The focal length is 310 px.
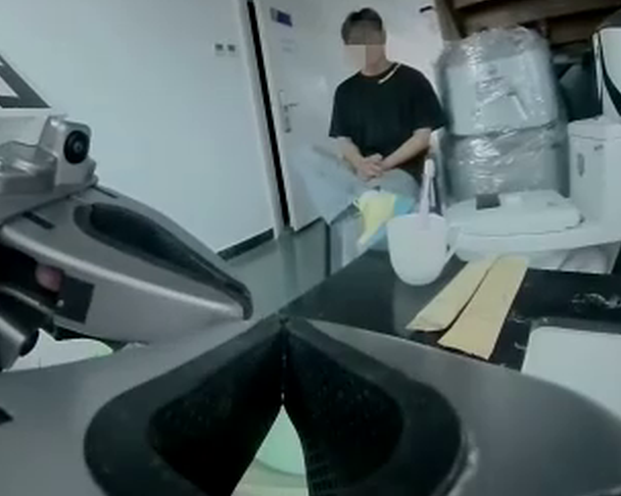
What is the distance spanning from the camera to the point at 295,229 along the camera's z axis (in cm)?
271.0

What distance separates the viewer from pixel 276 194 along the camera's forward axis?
2533 millimetres

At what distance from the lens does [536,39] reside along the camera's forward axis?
922 mm

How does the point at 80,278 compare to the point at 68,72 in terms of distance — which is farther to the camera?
the point at 68,72

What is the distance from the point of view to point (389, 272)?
0.489 metres

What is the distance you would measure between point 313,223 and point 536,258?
2.160 metres

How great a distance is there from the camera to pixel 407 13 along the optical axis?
3340mm

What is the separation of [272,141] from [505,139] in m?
1.759

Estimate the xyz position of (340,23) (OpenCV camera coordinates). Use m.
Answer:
(0.363, -2.284, 2.645)

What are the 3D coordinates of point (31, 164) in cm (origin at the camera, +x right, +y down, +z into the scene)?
(-12.2, -3.0, 10.0)

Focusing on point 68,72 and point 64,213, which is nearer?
point 64,213

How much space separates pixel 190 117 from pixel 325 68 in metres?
1.494

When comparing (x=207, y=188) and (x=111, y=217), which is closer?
(x=111, y=217)

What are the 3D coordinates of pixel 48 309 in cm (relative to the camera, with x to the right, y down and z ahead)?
(-9.6, 2.8, 9.5)

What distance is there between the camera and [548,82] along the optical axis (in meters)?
0.963

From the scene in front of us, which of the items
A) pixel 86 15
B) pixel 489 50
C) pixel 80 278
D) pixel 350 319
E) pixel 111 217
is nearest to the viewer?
pixel 80 278

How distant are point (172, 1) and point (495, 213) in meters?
2.234

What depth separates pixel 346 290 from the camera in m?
0.458

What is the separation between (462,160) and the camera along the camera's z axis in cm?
123.9

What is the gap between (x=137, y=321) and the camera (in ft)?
0.355

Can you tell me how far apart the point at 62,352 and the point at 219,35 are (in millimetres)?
2392

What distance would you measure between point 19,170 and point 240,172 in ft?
7.305

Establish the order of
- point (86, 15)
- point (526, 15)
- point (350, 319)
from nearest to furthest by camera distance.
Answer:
point (350, 319), point (86, 15), point (526, 15)
